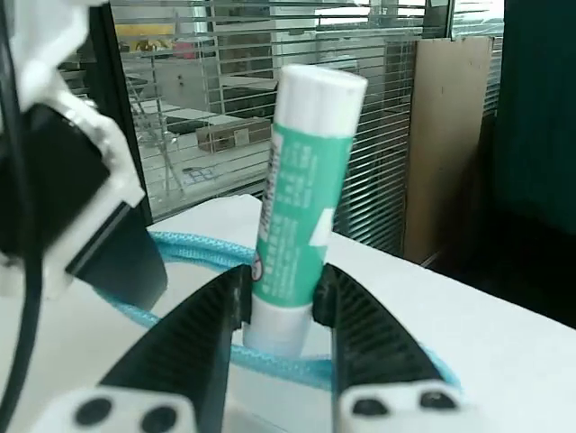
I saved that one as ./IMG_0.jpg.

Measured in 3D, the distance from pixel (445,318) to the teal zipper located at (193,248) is three hundred nineteen millimetres.
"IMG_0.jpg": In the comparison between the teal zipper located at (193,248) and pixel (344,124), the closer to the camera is pixel (344,124).
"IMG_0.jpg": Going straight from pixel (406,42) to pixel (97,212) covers one thousand one hundred fifty-five millimetres.
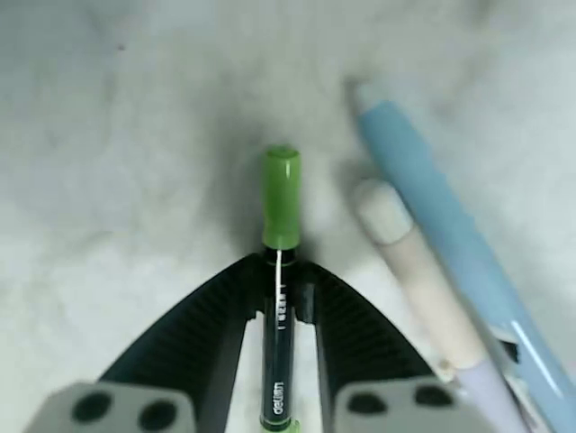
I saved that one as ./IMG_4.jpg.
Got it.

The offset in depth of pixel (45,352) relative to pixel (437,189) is fifty millimetres.
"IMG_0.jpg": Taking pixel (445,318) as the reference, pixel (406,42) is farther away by seven hundred two millimetres.
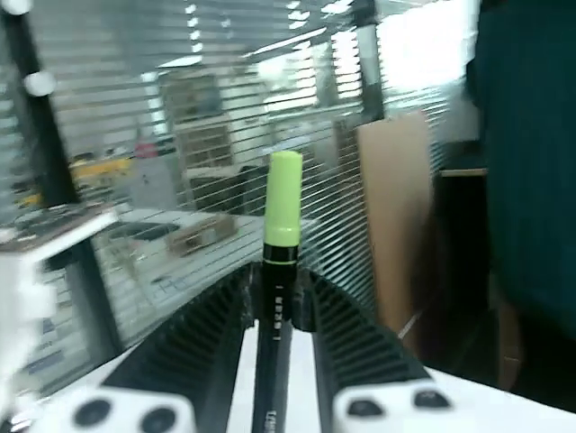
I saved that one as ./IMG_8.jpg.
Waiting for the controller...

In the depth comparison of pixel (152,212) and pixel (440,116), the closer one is pixel (152,212).
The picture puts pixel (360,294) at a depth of one thousand two hundred sixty-six millimetres.
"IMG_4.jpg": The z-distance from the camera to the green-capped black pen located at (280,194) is one hundred nine millimetres.
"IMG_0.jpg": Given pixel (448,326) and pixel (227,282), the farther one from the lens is pixel (448,326).
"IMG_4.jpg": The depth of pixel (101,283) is one hundred thirty-six millimetres.
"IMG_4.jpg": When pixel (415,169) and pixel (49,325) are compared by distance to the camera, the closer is pixel (415,169).
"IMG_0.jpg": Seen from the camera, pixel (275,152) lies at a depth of one hundred fourteen millimetres.
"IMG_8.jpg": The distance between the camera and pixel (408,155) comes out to one thousand four hundred ten millimetres.
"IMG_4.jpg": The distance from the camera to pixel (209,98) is one hundred one millimetres.
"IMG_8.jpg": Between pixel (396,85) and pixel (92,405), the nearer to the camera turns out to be pixel (92,405).
